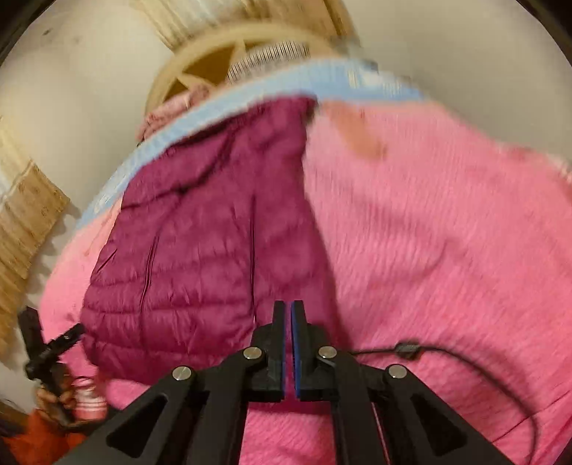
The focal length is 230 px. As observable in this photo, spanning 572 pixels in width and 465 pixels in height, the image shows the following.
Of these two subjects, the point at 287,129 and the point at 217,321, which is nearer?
the point at 217,321

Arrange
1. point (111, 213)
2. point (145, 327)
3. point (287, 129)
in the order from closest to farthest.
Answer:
1. point (145, 327)
2. point (287, 129)
3. point (111, 213)

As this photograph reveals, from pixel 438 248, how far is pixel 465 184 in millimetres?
90

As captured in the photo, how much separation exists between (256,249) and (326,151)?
0.16 metres

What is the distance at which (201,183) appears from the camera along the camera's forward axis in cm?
33.2

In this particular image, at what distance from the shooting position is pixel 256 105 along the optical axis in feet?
1.40

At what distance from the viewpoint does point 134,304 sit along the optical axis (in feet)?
0.77

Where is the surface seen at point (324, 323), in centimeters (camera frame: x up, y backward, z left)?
(-6.3, -14.7, -2.7)

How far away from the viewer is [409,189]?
0.19 metres

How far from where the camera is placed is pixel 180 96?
1297 millimetres

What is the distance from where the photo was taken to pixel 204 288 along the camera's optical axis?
0.667 ft

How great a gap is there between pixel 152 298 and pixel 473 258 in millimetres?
320

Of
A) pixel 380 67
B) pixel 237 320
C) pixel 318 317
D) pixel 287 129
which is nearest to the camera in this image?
pixel 318 317

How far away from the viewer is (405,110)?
0.31 m

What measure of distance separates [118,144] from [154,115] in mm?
1099

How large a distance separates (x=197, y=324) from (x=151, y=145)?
1.10 metres

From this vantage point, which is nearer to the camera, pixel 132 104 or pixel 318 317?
pixel 318 317

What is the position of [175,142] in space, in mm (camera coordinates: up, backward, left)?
(219, -467, 262)

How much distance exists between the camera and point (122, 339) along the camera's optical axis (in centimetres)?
21.9

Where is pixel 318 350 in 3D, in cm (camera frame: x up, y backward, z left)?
(-4.4, -7.6, -1.2)

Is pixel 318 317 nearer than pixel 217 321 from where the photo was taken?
Yes

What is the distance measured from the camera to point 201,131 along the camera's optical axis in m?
0.43

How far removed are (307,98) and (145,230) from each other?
37.2 centimetres
